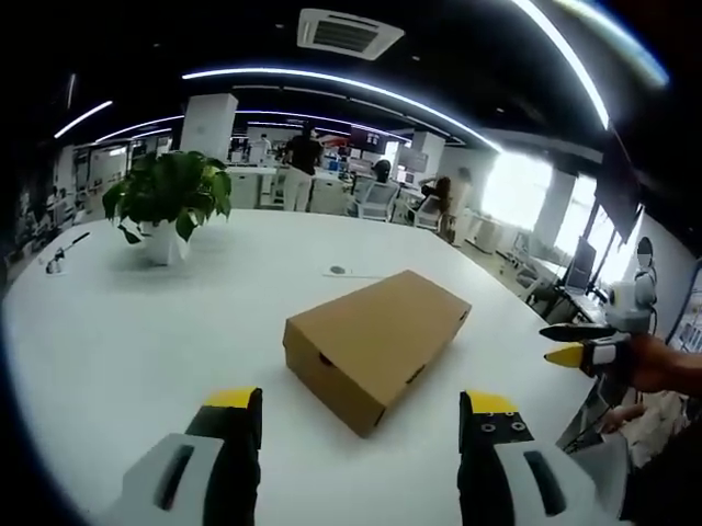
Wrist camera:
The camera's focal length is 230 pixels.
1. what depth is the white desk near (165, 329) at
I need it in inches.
About 11.4 in.
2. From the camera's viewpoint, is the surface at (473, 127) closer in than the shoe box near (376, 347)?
Nope.
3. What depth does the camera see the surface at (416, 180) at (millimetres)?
About 3484 mm.
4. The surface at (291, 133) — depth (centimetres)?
About 492.8 cm.
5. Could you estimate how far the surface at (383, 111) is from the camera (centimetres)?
About 406.6 cm.
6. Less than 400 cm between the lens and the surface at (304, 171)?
Yep.
